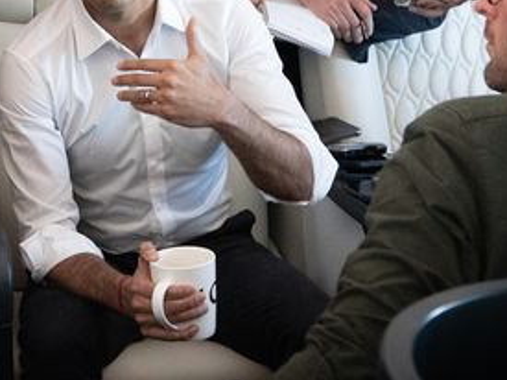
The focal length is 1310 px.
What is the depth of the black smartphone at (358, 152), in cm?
284.2
